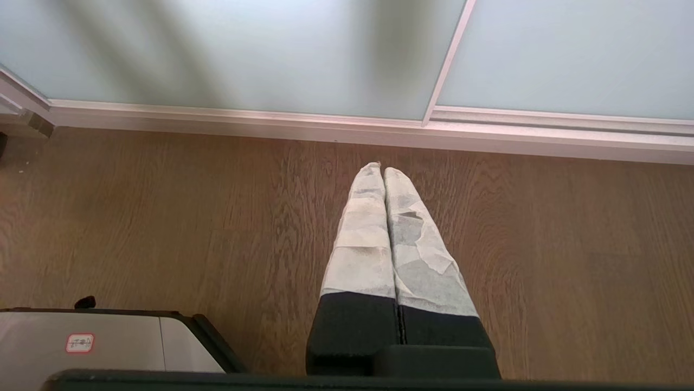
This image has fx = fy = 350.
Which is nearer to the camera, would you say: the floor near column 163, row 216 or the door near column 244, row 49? the door
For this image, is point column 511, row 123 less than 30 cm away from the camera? No
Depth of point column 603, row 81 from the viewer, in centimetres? About 60.4 cm.
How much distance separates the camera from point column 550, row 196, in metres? Around 0.794 m.
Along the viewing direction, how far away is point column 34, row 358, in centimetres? It's about 42.8 cm away.
